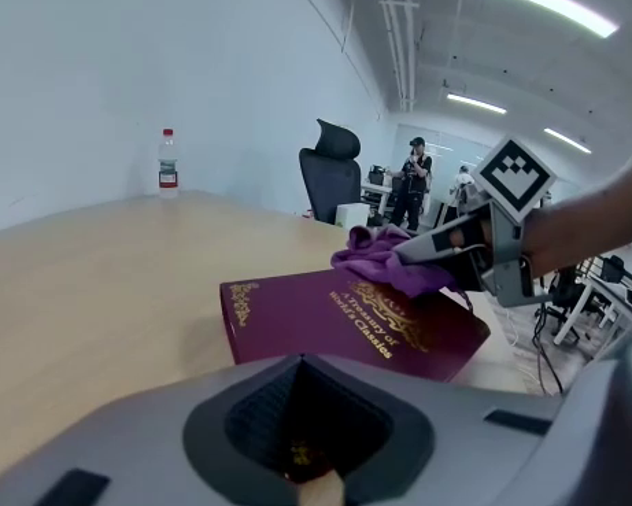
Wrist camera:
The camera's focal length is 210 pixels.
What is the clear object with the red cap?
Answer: A water bottle.
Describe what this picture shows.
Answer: A hand-held gripper with a patterned square marker holds a purple cloth against a maroon book on a light wooden table, with a bottle by the wall and an office with a chair and people in the background.
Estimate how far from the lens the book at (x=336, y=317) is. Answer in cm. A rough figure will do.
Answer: 16 cm.
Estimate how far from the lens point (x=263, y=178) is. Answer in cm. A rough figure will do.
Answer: 125 cm.
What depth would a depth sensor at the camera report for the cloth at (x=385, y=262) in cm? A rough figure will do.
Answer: 23 cm.
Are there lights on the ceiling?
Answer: Yes, there are.
